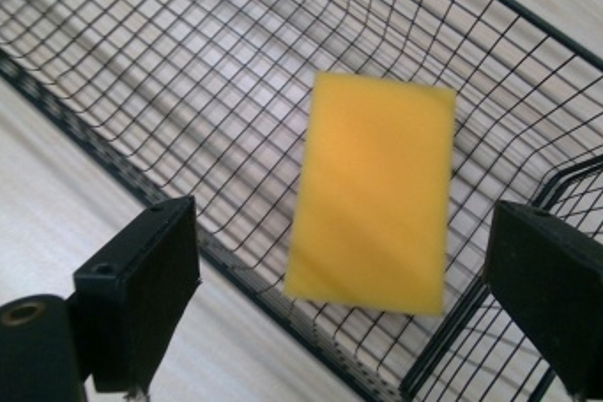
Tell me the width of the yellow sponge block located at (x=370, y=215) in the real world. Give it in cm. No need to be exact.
About 7 centimeters
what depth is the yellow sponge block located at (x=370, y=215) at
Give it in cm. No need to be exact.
About 17 centimeters
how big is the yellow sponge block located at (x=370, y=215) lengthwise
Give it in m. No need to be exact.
About 0.10 meters
